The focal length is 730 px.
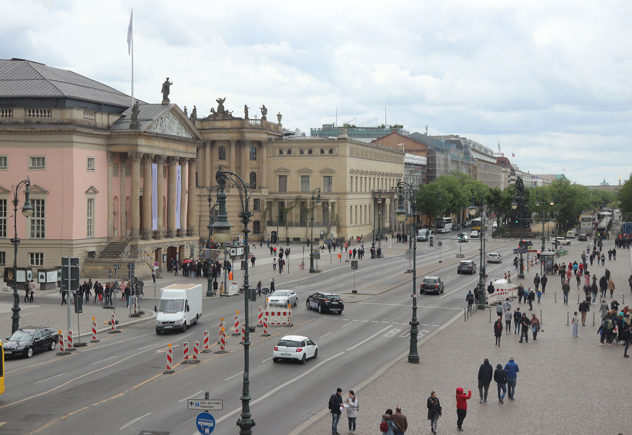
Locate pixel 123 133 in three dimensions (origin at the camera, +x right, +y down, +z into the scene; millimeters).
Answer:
(-16870, -7338, 63469)

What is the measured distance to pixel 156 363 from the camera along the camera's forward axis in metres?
30.2

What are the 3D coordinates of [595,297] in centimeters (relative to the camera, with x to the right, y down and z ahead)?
(1808, 521, 4691)

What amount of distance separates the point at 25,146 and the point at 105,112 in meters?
8.31

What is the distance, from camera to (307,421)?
22.1m

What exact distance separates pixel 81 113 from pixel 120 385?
39.2m

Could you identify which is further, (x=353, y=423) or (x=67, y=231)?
(x=67, y=231)

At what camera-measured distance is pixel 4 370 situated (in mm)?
28953

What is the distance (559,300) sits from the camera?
49188mm

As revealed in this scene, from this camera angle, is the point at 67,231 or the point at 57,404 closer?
the point at 57,404

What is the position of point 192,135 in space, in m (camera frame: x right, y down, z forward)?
(-12.52, -8.35, 73.69)

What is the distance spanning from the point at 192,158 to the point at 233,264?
1245 centimetres

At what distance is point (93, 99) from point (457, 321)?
3849 cm

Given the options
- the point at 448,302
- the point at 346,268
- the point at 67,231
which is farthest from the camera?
the point at 346,268

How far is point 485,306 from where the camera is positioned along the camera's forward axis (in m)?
47.5

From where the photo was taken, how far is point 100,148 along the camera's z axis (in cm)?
6316

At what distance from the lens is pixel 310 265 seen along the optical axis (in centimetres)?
6881

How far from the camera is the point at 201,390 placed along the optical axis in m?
25.6

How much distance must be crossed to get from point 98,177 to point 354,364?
130 ft

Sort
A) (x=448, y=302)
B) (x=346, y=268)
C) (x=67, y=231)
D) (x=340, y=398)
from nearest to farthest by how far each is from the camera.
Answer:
(x=340, y=398) < (x=448, y=302) < (x=67, y=231) < (x=346, y=268)

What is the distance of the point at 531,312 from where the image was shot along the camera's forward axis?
43.4 m

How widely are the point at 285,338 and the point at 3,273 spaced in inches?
1415
